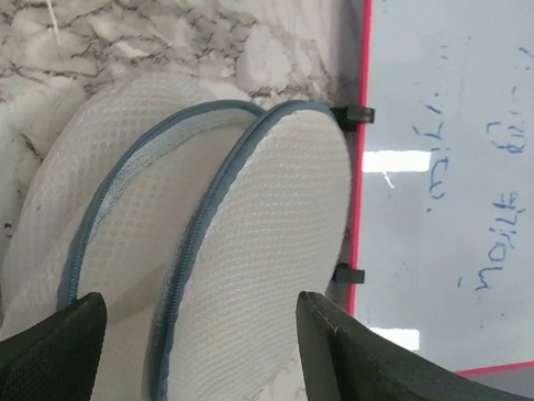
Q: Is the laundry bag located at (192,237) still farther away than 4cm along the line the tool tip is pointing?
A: No
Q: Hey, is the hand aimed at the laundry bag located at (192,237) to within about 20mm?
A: Yes
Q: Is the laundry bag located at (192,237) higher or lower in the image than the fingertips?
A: Higher
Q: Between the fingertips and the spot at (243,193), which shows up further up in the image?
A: The spot at (243,193)
